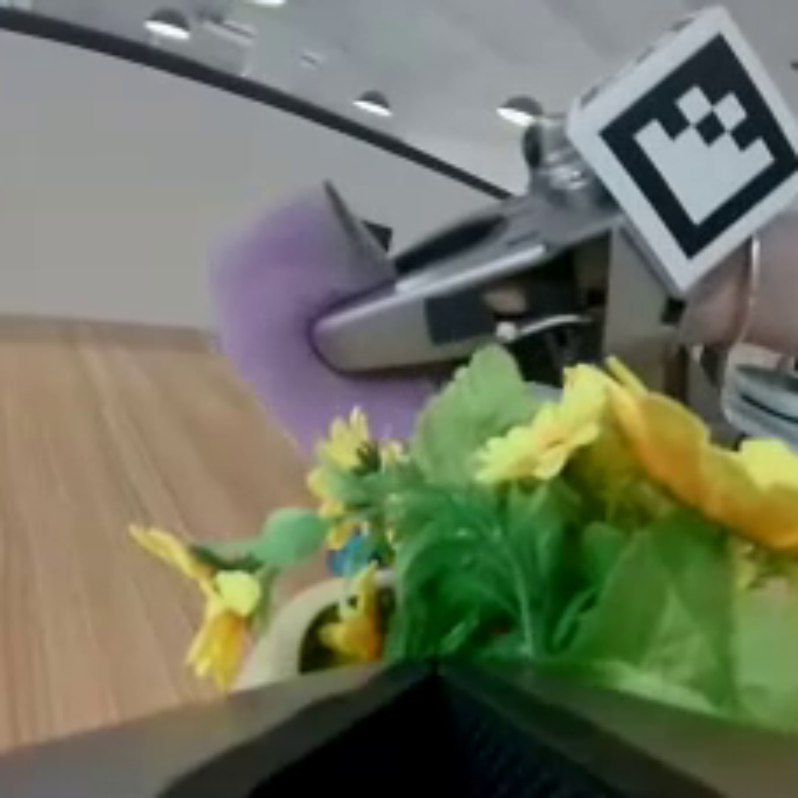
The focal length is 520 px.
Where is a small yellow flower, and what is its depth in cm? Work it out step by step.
Pixel: (568, 425)
Edges: (493, 485), (607, 381)
Apparent size = √((607 - 493)² + (485 - 381)²) = 154 px
Real size ≈ 3.7 cm
Depth = focal length × real size / apparent size = 520 × 3.7 / 154 = 12.5 cm
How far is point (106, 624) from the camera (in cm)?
17.9
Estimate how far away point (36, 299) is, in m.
0.404
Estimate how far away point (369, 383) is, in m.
0.220
